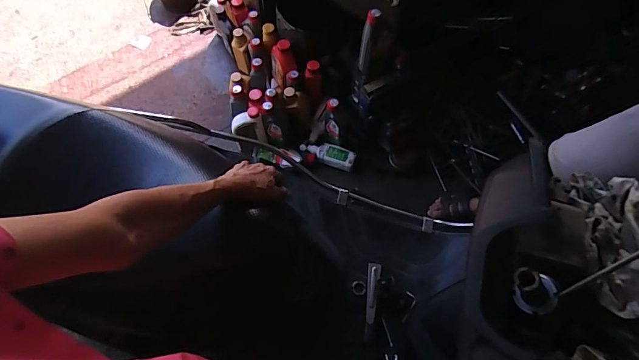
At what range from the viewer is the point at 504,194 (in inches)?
17.45

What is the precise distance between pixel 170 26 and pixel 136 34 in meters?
0.16

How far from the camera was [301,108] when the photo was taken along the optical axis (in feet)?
4.88

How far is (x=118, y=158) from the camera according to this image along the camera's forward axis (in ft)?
2.07

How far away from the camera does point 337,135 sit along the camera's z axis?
139.3 cm

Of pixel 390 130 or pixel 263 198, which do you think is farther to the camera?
pixel 390 130

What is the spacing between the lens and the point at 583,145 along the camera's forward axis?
2.821 feet

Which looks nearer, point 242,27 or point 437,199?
point 437,199

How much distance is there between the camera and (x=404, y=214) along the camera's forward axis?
1009 mm

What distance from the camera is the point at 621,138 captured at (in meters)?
0.79

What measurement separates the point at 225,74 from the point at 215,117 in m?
0.22

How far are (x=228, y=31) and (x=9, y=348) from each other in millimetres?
1536

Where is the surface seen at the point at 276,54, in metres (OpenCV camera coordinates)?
(-0.168, -0.486, 1.438)

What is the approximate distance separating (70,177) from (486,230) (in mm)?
627

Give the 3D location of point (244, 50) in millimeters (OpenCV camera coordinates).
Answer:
(-311, -537, 1537)

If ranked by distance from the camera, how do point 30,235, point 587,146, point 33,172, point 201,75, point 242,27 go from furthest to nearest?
point 201,75, point 242,27, point 587,146, point 33,172, point 30,235

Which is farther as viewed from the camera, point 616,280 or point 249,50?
point 249,50

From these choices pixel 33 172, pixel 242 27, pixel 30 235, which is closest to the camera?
pixel 30 235

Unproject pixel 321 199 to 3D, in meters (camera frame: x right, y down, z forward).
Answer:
(0.004, 0.053, 0.999)

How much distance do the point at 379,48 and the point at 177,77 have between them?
96.5 centimetres

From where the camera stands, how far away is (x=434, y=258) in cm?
94.7

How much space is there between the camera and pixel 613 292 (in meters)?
0.45

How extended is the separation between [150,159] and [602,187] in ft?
2.36
